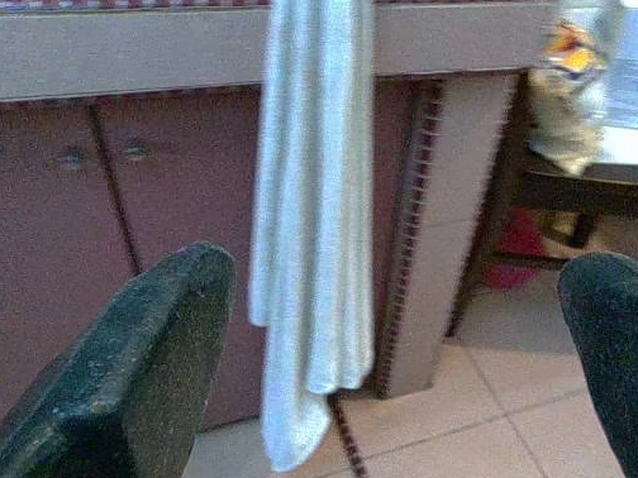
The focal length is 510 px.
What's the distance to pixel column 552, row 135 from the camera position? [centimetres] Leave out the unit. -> 78.5
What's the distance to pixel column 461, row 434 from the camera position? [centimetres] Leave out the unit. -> 89.7
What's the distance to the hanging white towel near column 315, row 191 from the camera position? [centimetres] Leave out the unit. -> 48.5
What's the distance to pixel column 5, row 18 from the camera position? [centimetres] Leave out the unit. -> 38.2
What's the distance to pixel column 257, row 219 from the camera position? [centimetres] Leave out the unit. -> 52.3
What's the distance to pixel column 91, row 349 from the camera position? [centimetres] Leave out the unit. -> 6.5
